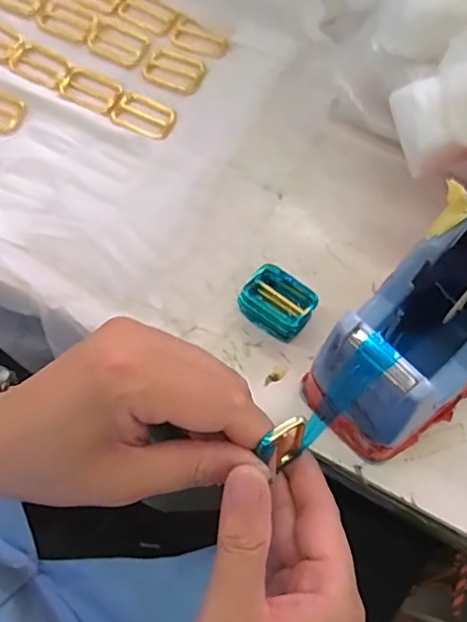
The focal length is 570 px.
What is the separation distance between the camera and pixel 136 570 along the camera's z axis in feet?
1.36

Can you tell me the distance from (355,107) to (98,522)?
1.167 ft

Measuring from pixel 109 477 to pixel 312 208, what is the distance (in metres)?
0.25

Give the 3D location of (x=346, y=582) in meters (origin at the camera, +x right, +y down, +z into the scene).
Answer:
(0.051, 0.122, 0.236)

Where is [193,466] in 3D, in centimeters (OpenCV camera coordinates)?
(-1.8, 7.2, 25.2)

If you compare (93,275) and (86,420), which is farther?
(93,275)

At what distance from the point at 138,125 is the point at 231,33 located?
0.334ft

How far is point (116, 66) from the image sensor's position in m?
0.48

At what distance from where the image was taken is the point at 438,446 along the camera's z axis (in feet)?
1.10

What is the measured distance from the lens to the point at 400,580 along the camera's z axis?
18.00 inches

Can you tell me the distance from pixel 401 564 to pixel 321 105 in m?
0.37

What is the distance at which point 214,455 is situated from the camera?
0.838 feet

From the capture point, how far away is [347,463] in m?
0.34

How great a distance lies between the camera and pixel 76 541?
1.350 feet

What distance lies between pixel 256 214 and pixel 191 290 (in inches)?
2.85

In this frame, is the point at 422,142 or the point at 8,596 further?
the point at 422,142

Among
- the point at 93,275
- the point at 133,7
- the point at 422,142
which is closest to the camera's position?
the point at 422,142

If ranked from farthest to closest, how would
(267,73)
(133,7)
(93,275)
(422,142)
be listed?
1. (133,7)
2. (267,73)
3. (93,275)
4. (422,142)

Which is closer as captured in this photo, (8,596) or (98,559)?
(8,596)

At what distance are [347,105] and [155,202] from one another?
0.496ft

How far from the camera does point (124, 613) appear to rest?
1.294 ft

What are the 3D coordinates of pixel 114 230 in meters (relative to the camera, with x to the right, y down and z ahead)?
(-0.079, -0.050, 0.399)

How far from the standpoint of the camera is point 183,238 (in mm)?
396
